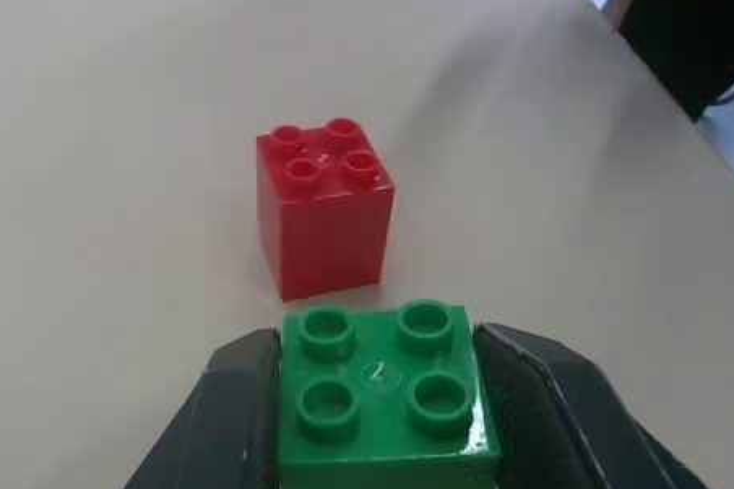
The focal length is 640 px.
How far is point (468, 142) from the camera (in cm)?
23.7
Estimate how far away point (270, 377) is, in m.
0.08
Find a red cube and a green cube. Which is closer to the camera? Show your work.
Red cube: pixel (325, 208), depth ≈ 16.6 cm
Green cube: pixel (384, 454), depth ≈ 8.6 cm
Depths: 8.6 < 16.6
Answer: green cube
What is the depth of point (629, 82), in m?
0.27
